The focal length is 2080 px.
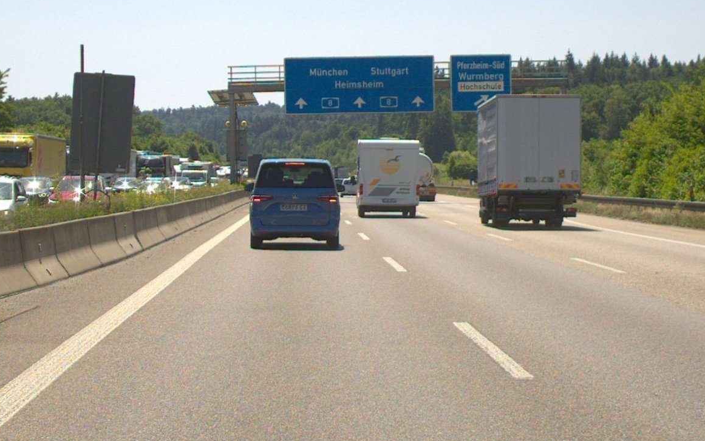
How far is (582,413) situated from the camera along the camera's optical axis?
44.8 feet

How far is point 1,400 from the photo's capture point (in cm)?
1419

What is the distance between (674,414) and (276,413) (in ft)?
8.58

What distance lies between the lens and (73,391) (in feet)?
48.5

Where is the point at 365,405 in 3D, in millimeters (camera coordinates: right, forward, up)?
(91, 14078, -1240)

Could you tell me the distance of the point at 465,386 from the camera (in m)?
15.4

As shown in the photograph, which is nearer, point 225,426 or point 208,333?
point 225,426

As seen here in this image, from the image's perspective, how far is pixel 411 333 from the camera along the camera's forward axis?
20.2m

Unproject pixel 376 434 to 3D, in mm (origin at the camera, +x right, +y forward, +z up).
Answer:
(143, 12552, -1281)

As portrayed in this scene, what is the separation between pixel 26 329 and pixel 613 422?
878 centimetres

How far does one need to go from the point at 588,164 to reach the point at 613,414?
1885 inches

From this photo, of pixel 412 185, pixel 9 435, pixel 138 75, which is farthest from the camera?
pixel 412 185

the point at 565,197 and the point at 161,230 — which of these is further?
the point at 565,197

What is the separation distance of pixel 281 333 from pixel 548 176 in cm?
4171

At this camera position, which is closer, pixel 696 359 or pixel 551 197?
pixel 696 359

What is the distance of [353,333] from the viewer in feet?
66.3

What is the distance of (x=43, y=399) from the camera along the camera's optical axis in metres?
14.1

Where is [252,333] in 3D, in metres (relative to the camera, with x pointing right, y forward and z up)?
(-0.97, 20.04, -1.08)

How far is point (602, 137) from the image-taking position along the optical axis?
61.2m

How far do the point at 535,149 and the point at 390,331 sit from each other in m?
41.0

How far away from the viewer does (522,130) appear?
201 feet

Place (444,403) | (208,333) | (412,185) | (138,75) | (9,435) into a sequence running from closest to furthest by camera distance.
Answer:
(9,435) < (444,403) < (208,333) < (138,75) < (412,185)

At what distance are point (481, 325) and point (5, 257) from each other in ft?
23.3
